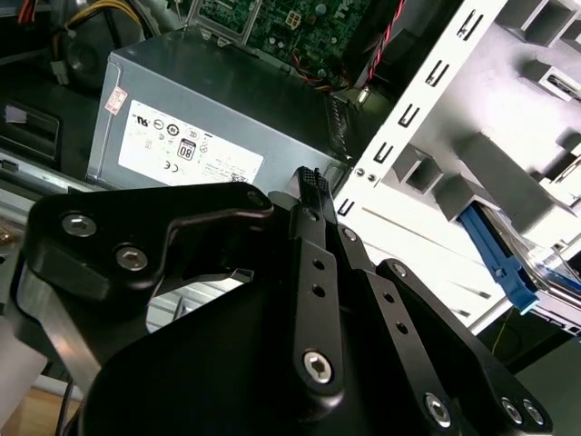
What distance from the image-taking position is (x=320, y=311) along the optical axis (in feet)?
0.256

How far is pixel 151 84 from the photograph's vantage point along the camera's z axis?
0.615 feet

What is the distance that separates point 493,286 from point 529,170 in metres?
0.171

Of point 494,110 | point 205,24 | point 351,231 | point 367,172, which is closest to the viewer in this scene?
point 351,231

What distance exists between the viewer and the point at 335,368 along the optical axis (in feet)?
0.214

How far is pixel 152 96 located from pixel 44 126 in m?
0.071

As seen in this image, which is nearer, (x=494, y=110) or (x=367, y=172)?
(x=367, y=172)

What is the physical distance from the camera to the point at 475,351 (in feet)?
0.306

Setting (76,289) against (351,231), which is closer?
(76,289)

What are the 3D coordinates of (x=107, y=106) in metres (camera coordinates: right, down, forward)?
(-0.099, -0.060, 0.194)

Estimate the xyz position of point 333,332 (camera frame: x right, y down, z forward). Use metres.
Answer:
(0.009, 0.024, 0.073)

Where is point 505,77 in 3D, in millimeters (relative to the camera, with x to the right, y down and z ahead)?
(193, -124, 318)

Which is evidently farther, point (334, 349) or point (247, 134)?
point (247, 134)

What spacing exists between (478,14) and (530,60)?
21.3 centimetres

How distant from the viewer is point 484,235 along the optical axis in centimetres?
31.8

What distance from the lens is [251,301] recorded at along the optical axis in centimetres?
8.4

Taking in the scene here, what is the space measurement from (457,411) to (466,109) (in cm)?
33.0

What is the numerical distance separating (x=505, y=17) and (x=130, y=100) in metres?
0.289

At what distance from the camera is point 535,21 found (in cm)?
27.8

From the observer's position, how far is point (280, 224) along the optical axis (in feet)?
0.390

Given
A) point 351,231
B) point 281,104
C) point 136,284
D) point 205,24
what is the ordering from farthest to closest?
1. point 205,24
2. point 281,104
3. point 351,231
4. point 136,284

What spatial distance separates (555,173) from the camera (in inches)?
14.15

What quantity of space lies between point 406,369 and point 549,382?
2.120 meters
